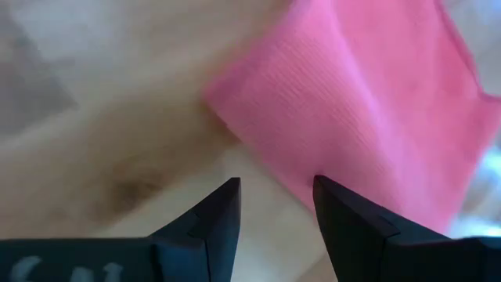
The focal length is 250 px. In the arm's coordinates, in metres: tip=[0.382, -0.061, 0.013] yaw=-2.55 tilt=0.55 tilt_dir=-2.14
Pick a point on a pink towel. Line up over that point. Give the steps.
Pink towel: at (352, 101)
Spot straight below the gripper: (256, 178)
Gap right in the picture ≈ 0.045 m
Gap up in the picture ≈ 0.037 m
Picture right, in the arm's axes = (cos(yaw), sin(yaw)) = (cos(-2.55), sin(-2.55)) = (-0.830, -0.558)
Picture up, in the arm's axes = (-sin(yaw), cos(yaw)) = (0.558, -0.830)
Move = gap right * picture right + gap up * picture up = 0.045 * (-0.830, -0.558) + 0.037 * (0.558, -0.830) = (-0.017, -0.056) m
Target = tip + move = (0.382, -0.061) + (-0.017, -0.056) = (0.365, -0.117) m
Distance to move = sqrt((-0.017)^2 + (-0.056)^2) = 0.059 m
Lined up before the move (within 0.02 m)? 0.059 >= 0.02, so no
